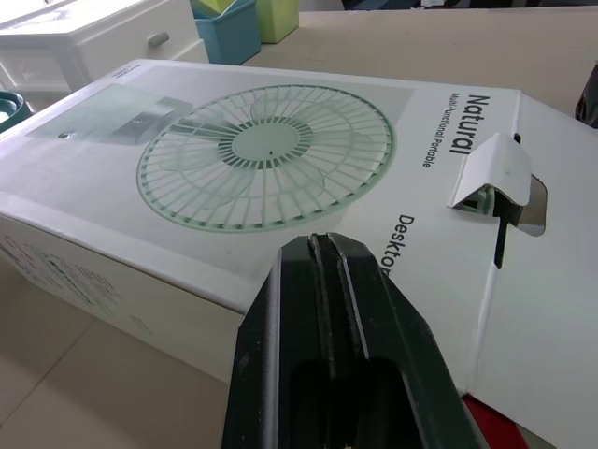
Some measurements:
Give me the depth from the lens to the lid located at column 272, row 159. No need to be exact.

About 15 centimetres.

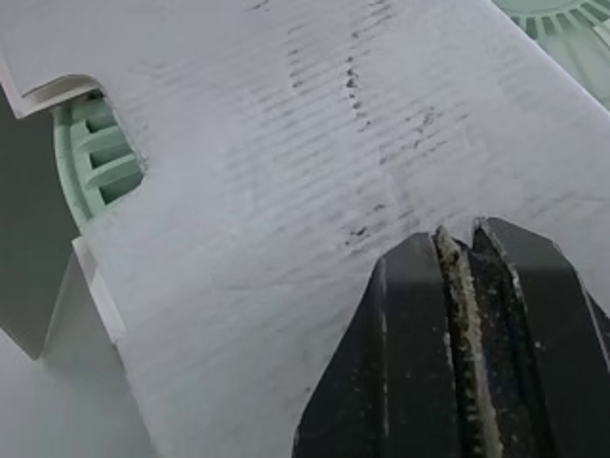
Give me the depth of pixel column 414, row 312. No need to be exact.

About 8 centimetres.

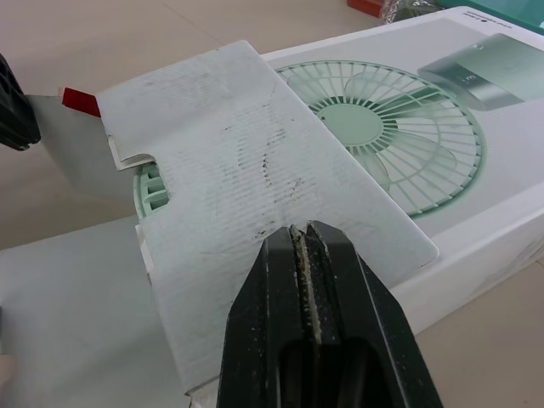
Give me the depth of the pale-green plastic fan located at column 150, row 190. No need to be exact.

About 13 centimetres.

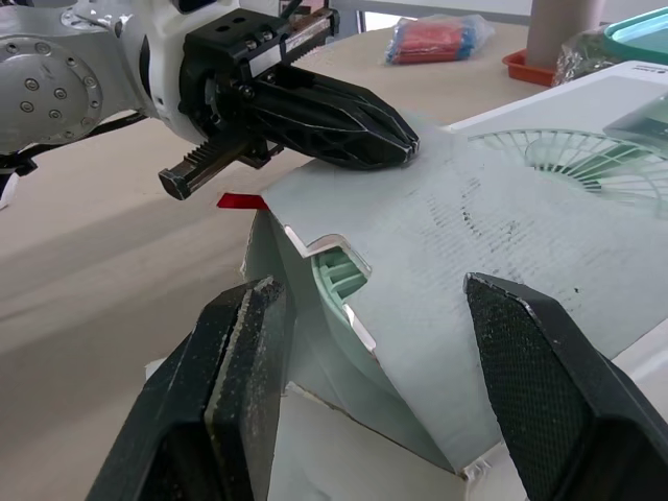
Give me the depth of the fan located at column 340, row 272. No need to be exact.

About 14 centimetres.

